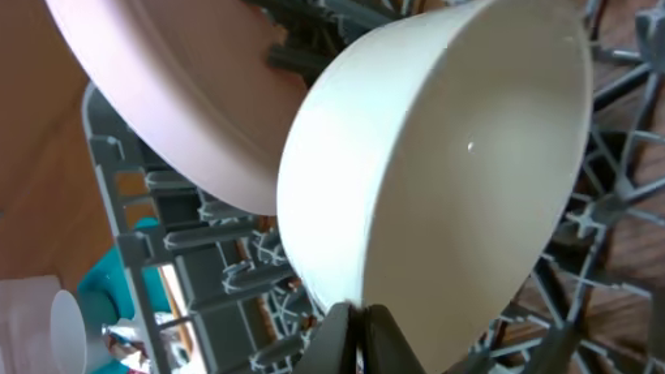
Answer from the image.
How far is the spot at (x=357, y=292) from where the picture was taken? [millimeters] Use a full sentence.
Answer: The camera sees the spot at (x=357, y=292) at a depth of 87 millimeters.
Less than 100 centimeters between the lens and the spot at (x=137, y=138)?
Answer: Yes.
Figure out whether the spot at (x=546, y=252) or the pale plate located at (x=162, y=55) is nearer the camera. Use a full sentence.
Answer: In the comparison between the pale plate located at (x=162, y=55) and the spot at (x=546, y=252), the closer to the camera is the pale plate located at (x=162, y=55).
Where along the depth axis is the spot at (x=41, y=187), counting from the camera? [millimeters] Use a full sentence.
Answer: The spot at (x=41, y=187) is at a depth of 760 millimeters.
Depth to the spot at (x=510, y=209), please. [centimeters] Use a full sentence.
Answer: Relative to the camera, the spot at (x=510, y=209) sits at a depth of 16.3 centimeters.
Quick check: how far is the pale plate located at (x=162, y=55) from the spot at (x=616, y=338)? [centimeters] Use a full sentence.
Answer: The pale plate located at (x=162, y=55) and the spot at (x=616, y=338) are 25.3 centimeters apart.
